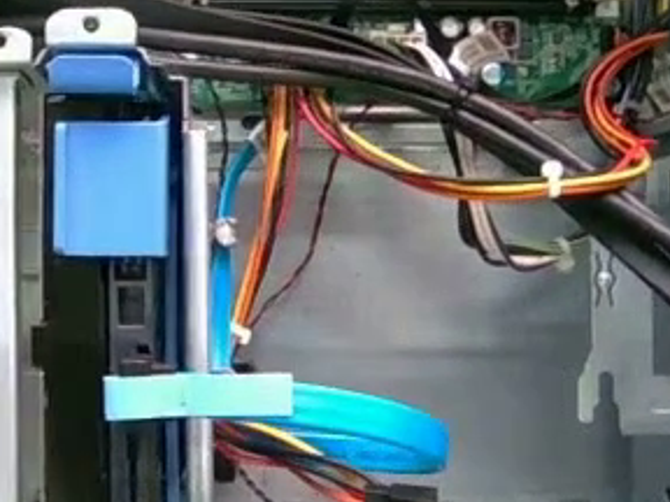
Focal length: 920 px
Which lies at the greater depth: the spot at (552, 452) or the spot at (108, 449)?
spot at (552, 452)
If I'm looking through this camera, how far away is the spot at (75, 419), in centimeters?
17.8
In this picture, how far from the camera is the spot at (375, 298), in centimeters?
34.4
